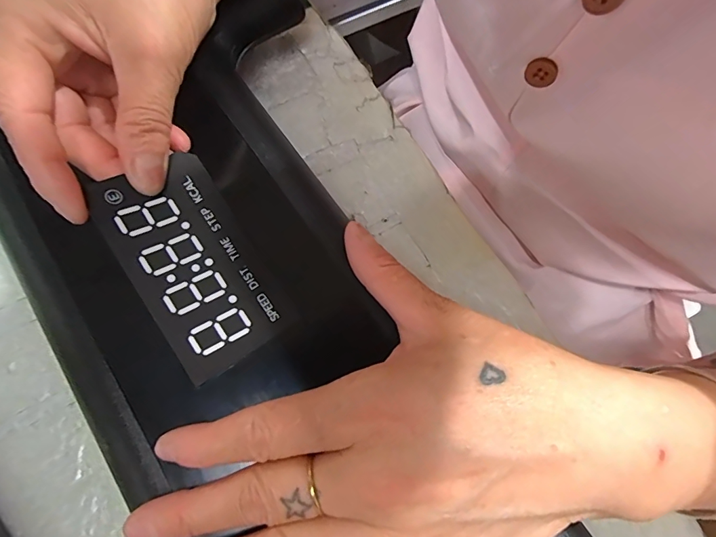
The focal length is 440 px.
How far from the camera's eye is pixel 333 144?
0.261 meters

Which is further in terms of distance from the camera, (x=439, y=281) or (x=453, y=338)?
(x=439, y=281)

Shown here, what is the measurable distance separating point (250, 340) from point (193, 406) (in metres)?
0.032

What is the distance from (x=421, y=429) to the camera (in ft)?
0.431

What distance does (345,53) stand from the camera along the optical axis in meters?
0.294

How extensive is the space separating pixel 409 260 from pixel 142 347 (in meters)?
0.139

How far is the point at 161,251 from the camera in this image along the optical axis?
181mm

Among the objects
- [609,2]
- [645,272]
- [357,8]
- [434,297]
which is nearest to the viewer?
[609,2]

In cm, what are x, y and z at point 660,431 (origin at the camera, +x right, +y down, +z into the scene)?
(9.4, 5.1, 13.5)

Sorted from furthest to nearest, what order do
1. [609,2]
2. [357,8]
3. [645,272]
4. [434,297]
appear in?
[357,8] > [645,272] > [434,297] > [609,2]

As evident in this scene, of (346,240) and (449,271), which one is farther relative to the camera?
(449,271)

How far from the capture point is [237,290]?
18.4 centimetres

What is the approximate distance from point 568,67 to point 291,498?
17.3cm

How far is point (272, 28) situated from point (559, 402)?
24.8 centimetres

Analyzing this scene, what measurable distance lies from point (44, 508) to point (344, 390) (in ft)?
0.559

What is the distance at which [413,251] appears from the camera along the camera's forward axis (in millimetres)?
245

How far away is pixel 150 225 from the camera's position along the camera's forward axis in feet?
0.598

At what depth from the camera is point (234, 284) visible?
0.185 metres

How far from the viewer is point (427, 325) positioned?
0.526 ft

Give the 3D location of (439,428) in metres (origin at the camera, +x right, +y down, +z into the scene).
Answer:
(0.024, 0.048, 0.131)

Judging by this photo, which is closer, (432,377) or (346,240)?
(432,377)

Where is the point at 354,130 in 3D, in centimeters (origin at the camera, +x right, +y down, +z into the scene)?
(-0.2, -8.5, 26.8)

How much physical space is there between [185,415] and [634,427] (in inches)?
6.12
